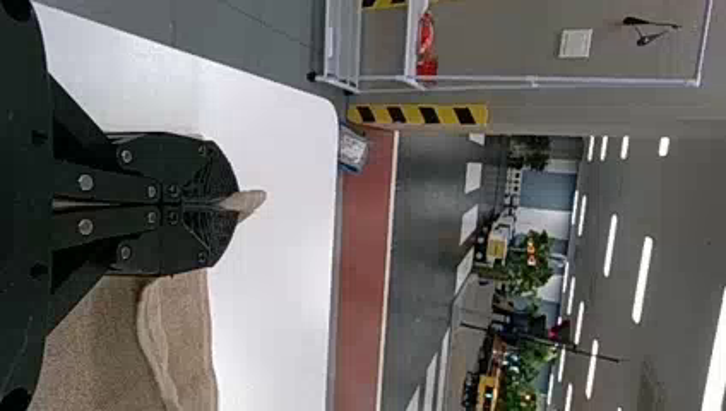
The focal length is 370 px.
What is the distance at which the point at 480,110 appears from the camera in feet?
6.241

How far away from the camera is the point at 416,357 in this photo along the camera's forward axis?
454.4cm

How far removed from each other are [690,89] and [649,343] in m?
4.701

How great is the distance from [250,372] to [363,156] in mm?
1810

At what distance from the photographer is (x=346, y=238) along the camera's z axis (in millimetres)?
2441

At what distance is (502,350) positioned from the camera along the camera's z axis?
1154.3cm

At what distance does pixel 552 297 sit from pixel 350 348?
444.98 inches

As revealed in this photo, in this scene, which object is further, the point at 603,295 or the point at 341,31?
the point at 603,295

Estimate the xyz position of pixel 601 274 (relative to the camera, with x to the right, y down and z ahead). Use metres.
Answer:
(5.135, 1.525, 7.913)

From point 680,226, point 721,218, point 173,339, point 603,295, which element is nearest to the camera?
point 173,339

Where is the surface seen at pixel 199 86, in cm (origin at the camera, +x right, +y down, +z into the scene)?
(-12.8, -9.2, 29.0)

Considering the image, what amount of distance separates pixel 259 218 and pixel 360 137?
176.5 centimetres

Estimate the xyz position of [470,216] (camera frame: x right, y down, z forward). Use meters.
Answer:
(2.105, 0.248, 7.309)

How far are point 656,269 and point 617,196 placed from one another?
299.4cm

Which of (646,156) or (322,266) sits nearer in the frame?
(322,266)

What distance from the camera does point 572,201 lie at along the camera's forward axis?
12179mm

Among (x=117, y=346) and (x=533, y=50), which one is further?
(x=533, y=50)

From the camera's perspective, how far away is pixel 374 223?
9.342ft

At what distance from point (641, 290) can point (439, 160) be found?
140.62 inches

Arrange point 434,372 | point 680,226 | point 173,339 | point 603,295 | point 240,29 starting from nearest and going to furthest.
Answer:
1. point 173,339
2. point 240,29
3. point 680,226
4. point 434,372
5. point 603,295

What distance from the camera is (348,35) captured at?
6.434 feet

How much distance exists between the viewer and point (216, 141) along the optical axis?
0.310m

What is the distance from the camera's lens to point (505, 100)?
1.845m
